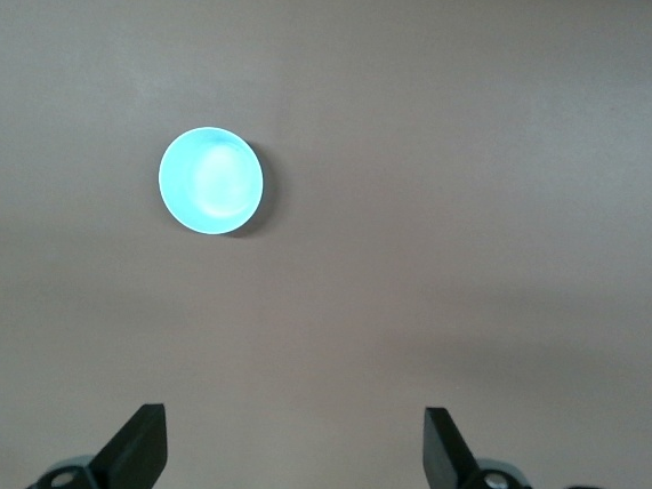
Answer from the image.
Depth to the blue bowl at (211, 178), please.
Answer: 21.2 inches
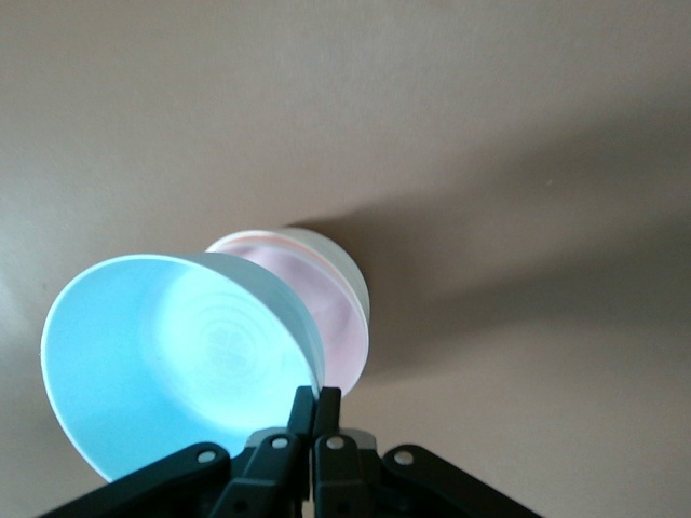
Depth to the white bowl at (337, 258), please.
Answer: 9.7 inches
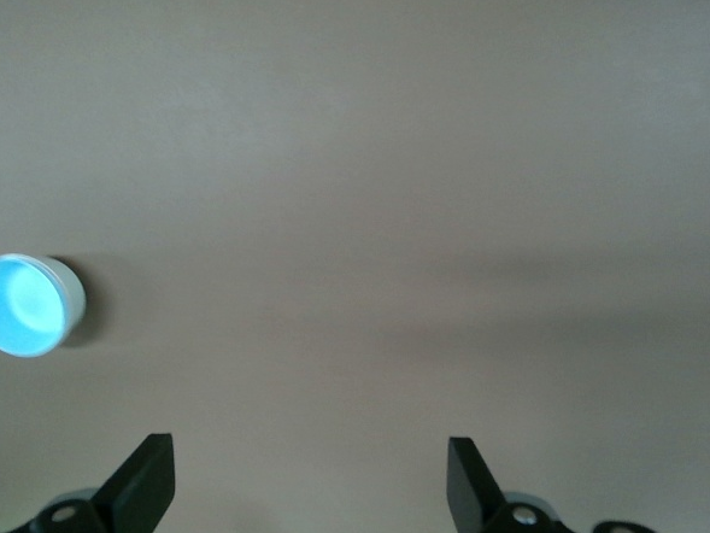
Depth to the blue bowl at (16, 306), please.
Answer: 22.0 inches
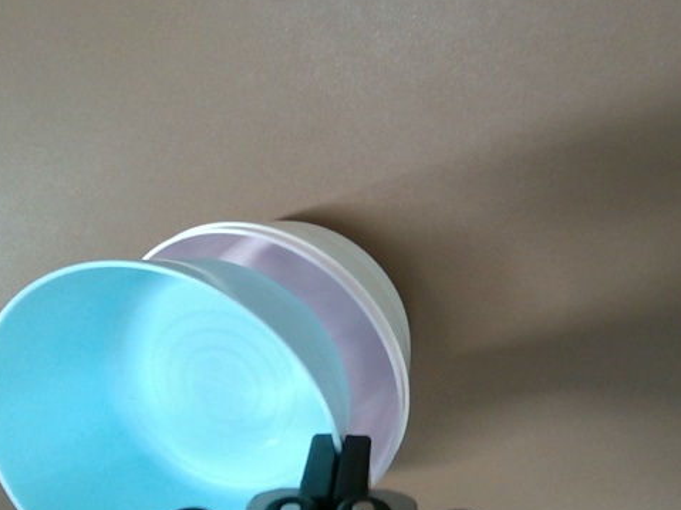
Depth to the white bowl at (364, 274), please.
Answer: 7.9 inches
